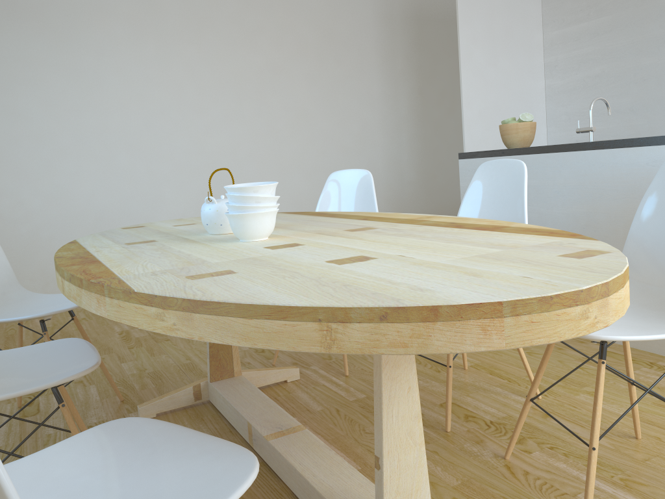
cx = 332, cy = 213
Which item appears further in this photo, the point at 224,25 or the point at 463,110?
the point at 224,25

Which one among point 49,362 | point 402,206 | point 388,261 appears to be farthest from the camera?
point 402,206

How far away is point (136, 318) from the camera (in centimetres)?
100

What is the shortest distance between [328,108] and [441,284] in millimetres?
4870

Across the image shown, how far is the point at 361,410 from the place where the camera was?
216 centimetres

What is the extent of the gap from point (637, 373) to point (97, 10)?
445cm

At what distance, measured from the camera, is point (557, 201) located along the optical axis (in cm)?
291

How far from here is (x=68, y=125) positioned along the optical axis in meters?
4.50

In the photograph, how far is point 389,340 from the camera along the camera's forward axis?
763 mm

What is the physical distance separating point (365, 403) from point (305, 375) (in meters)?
0.43

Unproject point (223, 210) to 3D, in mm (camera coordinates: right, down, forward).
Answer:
(-343, -7, 1800)

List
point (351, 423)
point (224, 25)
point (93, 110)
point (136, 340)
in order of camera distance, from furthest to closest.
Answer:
point (224, 25) → point (93, 110) → point (136, 340) → point (351, 423)

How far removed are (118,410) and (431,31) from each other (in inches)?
201

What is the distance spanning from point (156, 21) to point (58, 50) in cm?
81

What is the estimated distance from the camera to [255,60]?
206 inches

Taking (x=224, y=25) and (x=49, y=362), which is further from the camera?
(x=224, y=25)

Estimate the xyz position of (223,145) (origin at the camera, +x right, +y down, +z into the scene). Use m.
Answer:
(-0.97, -0.60, 5.11)

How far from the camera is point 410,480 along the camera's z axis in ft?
4.02

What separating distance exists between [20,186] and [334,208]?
2.74 meters

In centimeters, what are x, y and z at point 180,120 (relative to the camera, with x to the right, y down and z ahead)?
(-130, -79, 492)

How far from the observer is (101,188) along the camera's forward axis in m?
4.64

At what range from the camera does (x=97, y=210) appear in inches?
182

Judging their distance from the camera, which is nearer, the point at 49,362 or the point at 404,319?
the point at 404,319
